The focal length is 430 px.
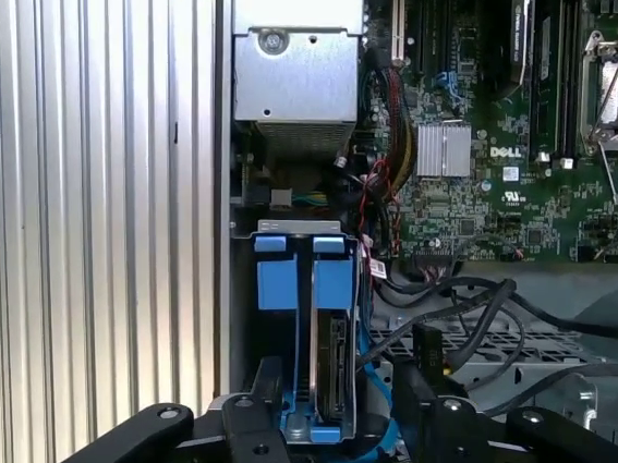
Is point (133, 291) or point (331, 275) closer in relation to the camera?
point (331, 275)

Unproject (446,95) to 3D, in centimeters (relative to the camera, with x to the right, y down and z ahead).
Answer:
(11.4, -11.3, 36.1)

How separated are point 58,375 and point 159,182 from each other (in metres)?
0.20

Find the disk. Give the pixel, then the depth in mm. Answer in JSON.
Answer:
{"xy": [332, 357], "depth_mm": 236}

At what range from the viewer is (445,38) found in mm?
359

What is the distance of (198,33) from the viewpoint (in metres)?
0.38

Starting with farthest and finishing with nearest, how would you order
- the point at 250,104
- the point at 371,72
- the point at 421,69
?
the point at 421,69
the point at 371,72
the point at 250,104

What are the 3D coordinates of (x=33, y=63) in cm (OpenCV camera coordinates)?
(-24.4, -14.9, 37.9)

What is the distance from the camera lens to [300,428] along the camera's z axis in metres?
0.24

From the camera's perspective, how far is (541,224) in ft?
1.21

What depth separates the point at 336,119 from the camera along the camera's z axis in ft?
0.72

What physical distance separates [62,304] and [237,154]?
0.26m

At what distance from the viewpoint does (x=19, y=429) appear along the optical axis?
0.38 metres

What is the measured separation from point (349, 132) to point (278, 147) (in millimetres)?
64

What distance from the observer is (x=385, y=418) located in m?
0.27

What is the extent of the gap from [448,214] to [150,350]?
0.29 meters

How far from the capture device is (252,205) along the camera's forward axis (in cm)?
24.9

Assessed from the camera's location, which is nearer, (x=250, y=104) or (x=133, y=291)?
(x=250, y=104)
